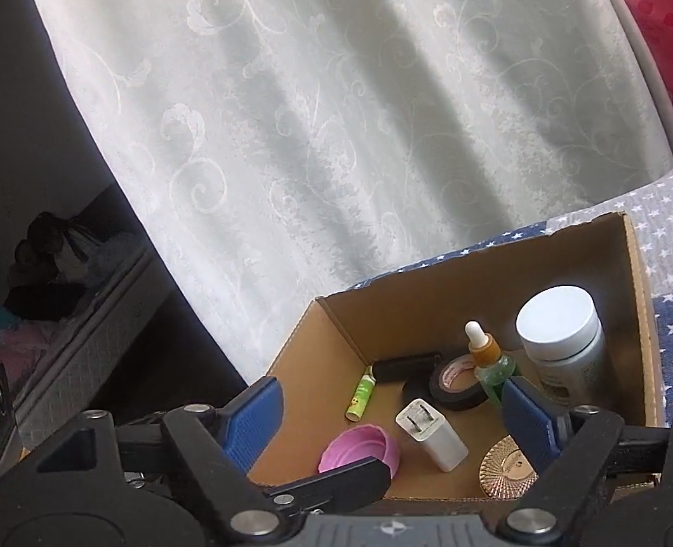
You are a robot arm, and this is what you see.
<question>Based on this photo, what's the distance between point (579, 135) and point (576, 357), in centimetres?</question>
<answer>Best guess: 91.0 centimetres.</answer>
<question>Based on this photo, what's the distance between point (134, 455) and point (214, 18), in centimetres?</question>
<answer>Best guess: 64.1 centimetres.</answer>
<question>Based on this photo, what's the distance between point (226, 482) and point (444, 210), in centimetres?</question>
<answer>Best guess: 101.4 centimetres.</answer>
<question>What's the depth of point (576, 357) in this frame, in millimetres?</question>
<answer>Its depth is about 252 millimetres.</answer>
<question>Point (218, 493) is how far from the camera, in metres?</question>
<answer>0.064 metres.</answer>
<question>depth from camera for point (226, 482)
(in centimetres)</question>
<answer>6.8 centimetres or so.</answer>
